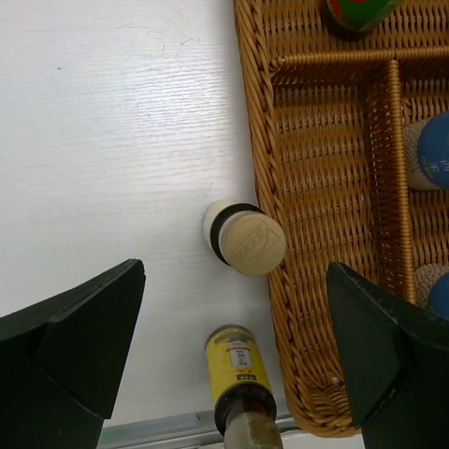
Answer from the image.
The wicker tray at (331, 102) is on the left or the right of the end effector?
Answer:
Right, I think.
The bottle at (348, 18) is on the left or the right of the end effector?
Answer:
Right, I think.
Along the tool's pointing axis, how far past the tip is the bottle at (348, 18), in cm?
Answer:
Approx. 21.2 cm.
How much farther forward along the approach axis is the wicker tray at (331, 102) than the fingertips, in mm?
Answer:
Around 196 mm forward.
